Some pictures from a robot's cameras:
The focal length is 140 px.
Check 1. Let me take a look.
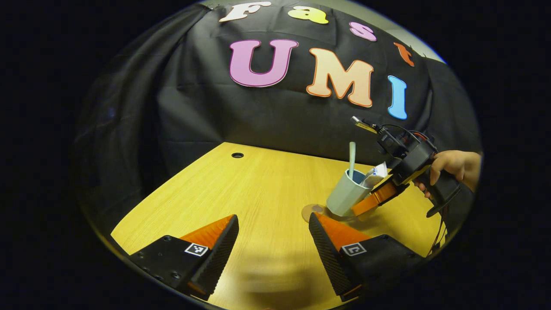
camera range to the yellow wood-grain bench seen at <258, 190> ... 0.372 m
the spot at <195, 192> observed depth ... 0.304 m
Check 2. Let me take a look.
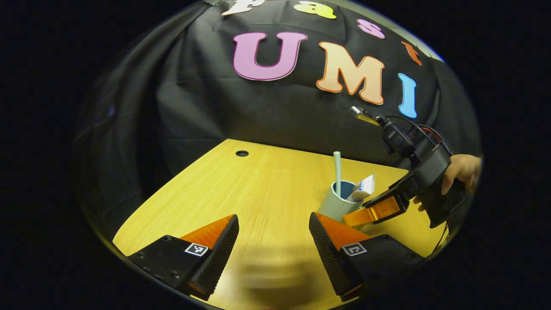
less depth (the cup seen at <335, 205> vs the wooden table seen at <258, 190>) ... the cup
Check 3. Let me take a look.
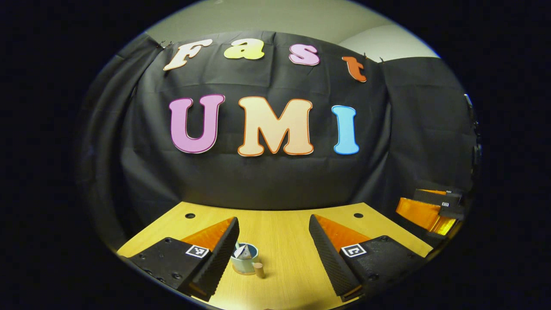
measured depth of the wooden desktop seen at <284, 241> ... 0.404 m
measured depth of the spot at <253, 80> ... 0.602 m
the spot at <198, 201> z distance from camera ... 0.624 m
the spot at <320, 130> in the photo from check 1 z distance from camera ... 0.629 m
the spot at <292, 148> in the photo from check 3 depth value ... 0.644 m
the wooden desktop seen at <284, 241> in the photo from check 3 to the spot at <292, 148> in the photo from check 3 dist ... 0.460 m
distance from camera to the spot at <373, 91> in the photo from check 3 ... 0.673 m
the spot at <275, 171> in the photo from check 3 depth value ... 0.646 m
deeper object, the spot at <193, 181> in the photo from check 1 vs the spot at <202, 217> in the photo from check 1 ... the spot at <193, 181> in the photo from check 1
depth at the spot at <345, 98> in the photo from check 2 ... 0.502 m
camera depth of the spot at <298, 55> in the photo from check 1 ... 0.462 m
